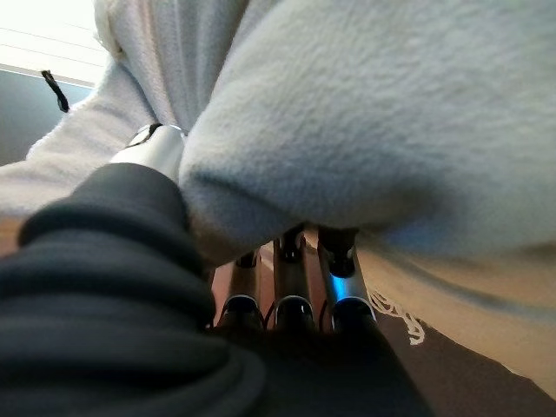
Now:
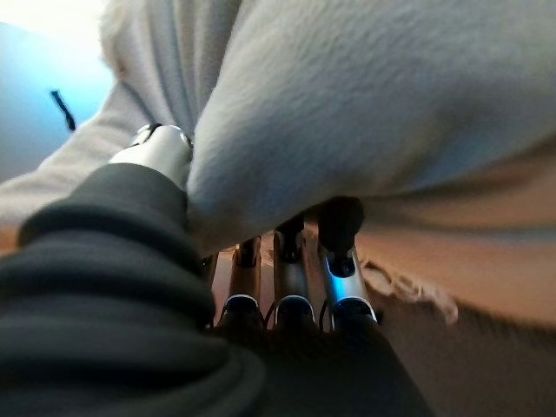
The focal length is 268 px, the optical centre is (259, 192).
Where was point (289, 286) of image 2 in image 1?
on the gripper
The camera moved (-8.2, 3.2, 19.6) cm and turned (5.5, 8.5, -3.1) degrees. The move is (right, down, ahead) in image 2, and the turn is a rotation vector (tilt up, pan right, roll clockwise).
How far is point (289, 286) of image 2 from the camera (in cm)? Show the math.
Same point in image 1: it moves with the camera, so can't triangulate
Depth by eye ≈ 10.3 cm
